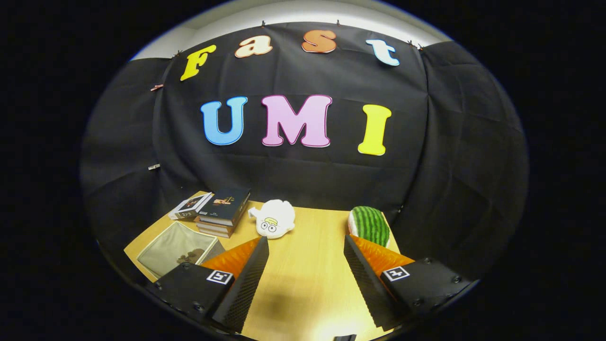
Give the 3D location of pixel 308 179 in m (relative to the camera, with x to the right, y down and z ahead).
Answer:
(0.011, 0.019, 0.868)

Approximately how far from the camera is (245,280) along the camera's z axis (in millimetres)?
73

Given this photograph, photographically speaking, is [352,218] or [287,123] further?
[287,123]

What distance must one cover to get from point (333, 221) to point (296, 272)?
0.328m

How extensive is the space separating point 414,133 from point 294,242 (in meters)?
0.908

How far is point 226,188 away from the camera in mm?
720

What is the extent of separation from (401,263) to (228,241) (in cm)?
61.9

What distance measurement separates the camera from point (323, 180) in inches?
34.06

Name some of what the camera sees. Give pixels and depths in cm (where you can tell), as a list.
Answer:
- wooden counter (307, 274): 39.5 cm
- shallow container (178, 248)
- small flat box (190, 206): 57.1 cm

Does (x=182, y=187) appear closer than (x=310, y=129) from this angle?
No

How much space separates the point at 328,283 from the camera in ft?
1.165

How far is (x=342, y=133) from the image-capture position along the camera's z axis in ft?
2.487

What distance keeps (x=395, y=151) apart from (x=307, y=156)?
50.6 cm

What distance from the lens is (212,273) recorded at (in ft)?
0.210

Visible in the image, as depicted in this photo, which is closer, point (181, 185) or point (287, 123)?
point (287, 123)

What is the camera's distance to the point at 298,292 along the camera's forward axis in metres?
0.322

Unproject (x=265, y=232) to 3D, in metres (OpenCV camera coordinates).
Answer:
(-0.156, 0.241, 0.533)

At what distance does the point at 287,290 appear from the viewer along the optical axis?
332 mm
